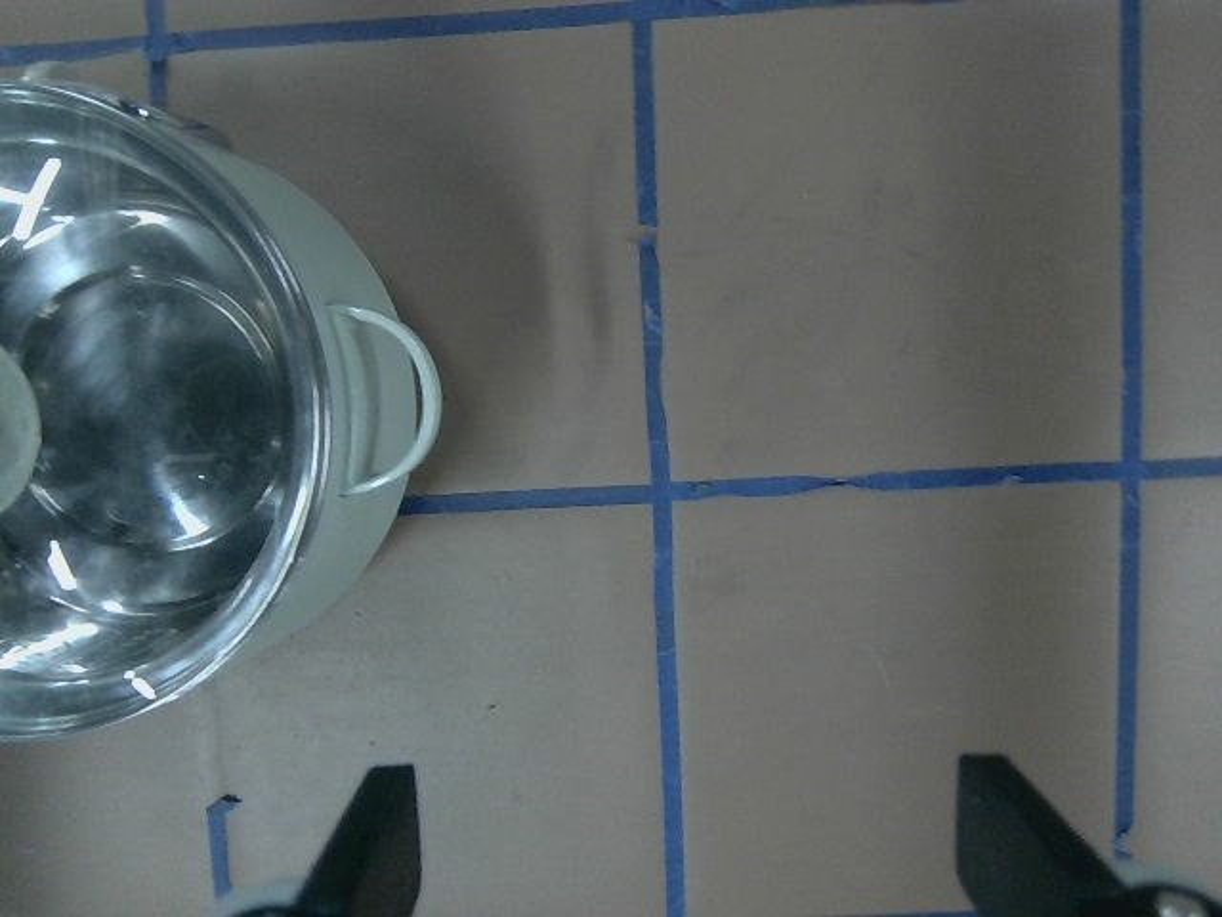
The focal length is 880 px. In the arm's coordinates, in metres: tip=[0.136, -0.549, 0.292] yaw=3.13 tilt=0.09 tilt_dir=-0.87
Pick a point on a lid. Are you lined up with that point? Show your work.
Lid: at (163, 419)
Where the gripper would land: (673, 556)
Gap right in the picture ≈ -0.238 m
Gap up in the picture ≈ 0.074 m
Picture right, in the arm's axes = (cos(yaw), sin(yaw)) = (cos(3.13), sin(3.13)) = (-1.000, 0.012)
Picture up, in the arm's axes = (-sin(yaw), cos(yaw)) = (-0.012, -1.000)
Move = gap right · picture right + gap up · picture up = -0.238 · (-1.000, 0.012) + 0.074 · (-0.012, -1.000) = (0.237, -0.077) m
Goal = tip + move = (0.136, -0.549) + (0.237, -0.077) = (0.373, -0.626) m
Distance to move = √(0.237² + (-0.077)²) = 0.249 m
Lined up (within 0.02 m)? 0.249 ≥ 0.02, so no
